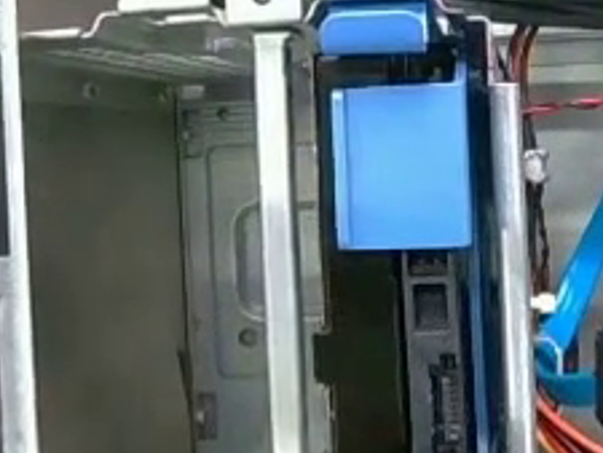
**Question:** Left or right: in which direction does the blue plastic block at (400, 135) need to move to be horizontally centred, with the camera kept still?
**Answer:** Left

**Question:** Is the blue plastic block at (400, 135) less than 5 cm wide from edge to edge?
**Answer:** Yes

